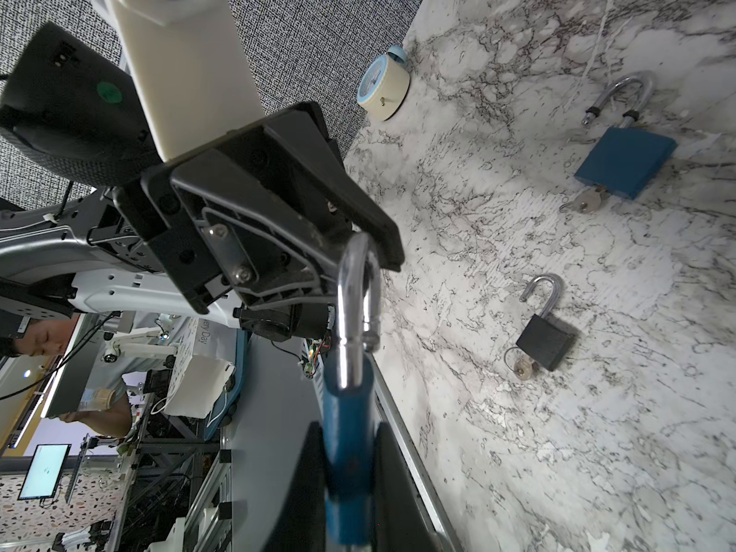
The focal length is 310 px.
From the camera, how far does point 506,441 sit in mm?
253

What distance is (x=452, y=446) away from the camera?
0.289m

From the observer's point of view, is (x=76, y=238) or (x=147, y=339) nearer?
(x=76, y=238)

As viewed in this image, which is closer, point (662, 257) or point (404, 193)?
point (662, 257)

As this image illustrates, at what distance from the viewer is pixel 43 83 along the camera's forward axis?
136mm

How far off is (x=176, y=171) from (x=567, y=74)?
1.119ft

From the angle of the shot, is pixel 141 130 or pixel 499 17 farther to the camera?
pixel 499 17

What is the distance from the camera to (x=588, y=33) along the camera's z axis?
11.06 inches

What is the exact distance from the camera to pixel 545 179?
28.0cm

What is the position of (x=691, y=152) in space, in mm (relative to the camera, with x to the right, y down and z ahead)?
(209, -75, 206)

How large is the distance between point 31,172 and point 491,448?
31.69 inches

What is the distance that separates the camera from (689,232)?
0.649 feet

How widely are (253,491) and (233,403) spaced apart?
243mm

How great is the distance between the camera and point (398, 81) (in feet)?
1.616

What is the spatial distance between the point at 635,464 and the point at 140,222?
11.39 inches

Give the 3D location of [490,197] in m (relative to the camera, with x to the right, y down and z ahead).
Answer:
(0.126, -0.077, 0.323)

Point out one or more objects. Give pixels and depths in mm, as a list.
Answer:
- key [589, 205]: 238 mm
- held blue padlock [347, 397]: 73 mm
- smaller black padlock [544, 342]: 238 mm

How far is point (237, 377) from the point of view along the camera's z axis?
2.546 ft
